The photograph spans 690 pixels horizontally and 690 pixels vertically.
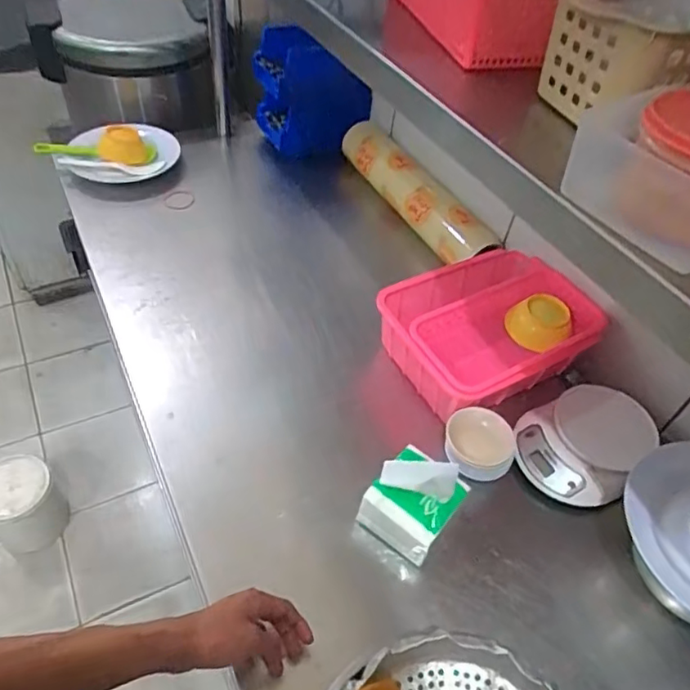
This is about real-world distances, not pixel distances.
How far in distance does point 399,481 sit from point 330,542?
124 millimetres

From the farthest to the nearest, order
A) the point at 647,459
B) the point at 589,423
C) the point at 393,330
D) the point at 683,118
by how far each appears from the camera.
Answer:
1. the point at 393,330
2. the point at 589,423
3. the point at 647,459
4. the point at 683,118

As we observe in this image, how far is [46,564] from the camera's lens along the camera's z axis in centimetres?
152.4

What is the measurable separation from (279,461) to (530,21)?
0.598 m

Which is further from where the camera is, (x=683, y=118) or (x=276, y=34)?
(x=276, y=34)

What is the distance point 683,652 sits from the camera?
0.671 m

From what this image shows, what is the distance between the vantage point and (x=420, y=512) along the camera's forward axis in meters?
0.670

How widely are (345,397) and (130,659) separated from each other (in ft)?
1.478

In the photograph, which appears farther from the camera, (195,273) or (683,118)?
(195,273)

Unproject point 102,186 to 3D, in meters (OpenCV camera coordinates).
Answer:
(-0.490, -0.320, 1.170)

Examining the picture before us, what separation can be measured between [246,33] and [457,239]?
752mm

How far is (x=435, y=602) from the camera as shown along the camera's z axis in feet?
2.169

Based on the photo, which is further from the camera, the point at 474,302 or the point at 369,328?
the point at 369,328

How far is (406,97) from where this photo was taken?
1.104 meters

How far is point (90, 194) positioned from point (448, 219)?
708mm

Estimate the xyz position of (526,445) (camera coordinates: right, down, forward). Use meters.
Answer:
(0.251, 0.139, 0.797)

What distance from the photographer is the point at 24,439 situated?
5.680ft

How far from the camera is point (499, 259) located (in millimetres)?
950

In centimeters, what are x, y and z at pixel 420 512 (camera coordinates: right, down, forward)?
(8.7, 19.3, 67.0)

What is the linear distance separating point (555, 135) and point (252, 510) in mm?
560

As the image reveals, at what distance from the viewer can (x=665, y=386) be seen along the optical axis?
81.3 centimetres

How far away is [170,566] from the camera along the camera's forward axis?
1.530 m

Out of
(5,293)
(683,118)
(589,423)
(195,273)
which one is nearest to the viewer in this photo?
(683,118)
